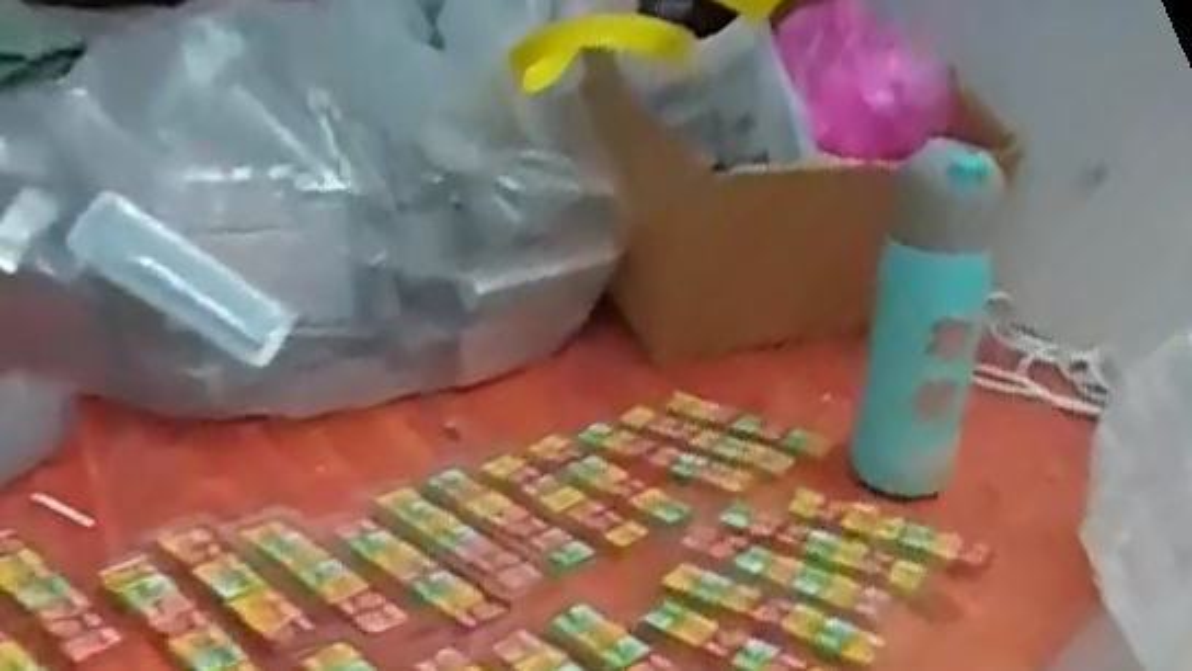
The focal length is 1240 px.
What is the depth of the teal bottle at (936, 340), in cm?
75.3
